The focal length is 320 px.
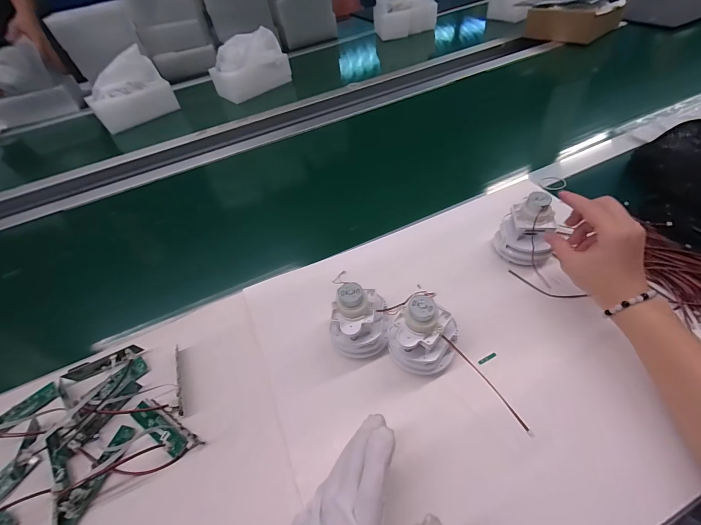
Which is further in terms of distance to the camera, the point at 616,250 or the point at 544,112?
the point at 544,112

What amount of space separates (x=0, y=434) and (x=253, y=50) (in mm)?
966

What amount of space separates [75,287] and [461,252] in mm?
1128

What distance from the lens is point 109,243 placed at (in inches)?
38.95

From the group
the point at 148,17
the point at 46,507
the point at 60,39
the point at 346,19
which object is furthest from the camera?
the point at 346,19

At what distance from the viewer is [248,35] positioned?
894mm

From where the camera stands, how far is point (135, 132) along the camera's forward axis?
100.2cm

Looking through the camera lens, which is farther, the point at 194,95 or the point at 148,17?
the point at 148,17

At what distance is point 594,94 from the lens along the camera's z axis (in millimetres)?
1086

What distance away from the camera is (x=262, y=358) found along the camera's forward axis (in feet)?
1.233

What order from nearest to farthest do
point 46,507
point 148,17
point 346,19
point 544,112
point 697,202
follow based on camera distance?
point 46,507 < point 697,202 < point 148,17 < point 544,112 < point 346,19

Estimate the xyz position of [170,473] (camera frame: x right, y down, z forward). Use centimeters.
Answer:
(-17.0, 20.0, 29.9)

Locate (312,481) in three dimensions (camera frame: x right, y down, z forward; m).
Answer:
(-0.034, 0.195, 0.282)

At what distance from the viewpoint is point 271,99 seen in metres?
1.034

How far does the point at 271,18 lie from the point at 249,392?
133.2cm

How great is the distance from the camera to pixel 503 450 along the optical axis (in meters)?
0.283

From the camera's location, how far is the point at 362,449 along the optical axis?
240 mm

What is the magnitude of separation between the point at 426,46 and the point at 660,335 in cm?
125.9

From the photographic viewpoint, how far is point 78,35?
1009 mm

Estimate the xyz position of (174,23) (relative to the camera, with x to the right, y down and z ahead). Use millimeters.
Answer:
(-636, -863, 1146)

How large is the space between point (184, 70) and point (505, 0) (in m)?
1.099

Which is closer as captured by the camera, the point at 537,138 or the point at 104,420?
the point at 104,420

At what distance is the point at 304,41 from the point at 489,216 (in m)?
1.184
